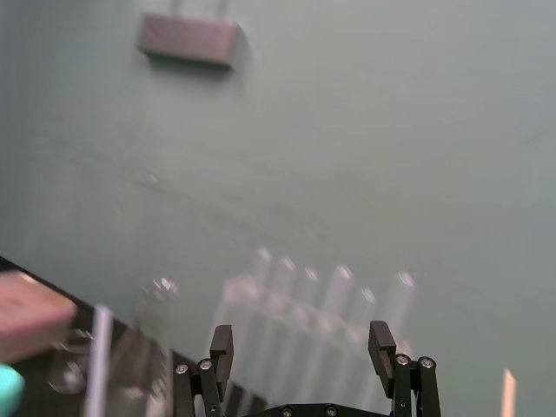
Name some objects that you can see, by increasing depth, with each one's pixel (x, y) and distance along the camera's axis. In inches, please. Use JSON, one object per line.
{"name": "white plastic stick", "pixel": [102, 321], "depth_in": 8.2}
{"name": "clear test tube", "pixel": [340, 287], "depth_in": 10.4}
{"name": "clear test tube", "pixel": [283, 277], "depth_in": 11.3}
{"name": "clear test tube", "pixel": [238, 301], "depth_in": 11.7}
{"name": "glass flask", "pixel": [139, 383], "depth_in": 12.7}
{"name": "glass beaker", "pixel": [69, 365], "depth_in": 14.4}
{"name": "pink block", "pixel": [33, 316], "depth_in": 15.6}

